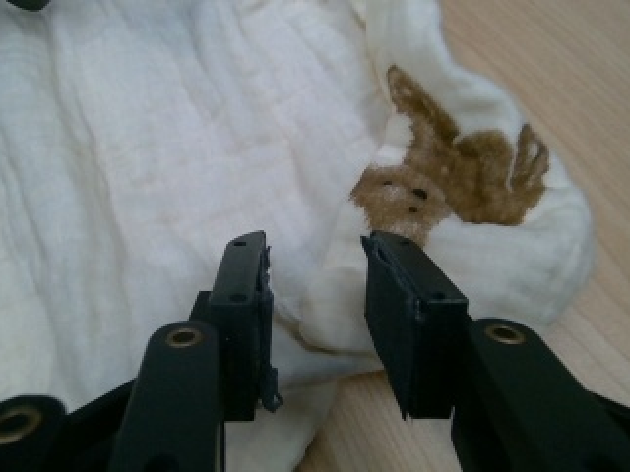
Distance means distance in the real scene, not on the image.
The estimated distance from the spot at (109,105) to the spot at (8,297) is 7.6 cm.
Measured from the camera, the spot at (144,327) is 12.3 cm away.
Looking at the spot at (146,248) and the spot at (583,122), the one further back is the spot at (583,122).
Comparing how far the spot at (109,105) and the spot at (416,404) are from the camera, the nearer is the spot at (416,404).
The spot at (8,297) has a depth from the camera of 12.3 cm.
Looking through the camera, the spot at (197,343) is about 6.5 cm away.
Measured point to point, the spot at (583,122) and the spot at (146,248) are 16.3 cm apart.
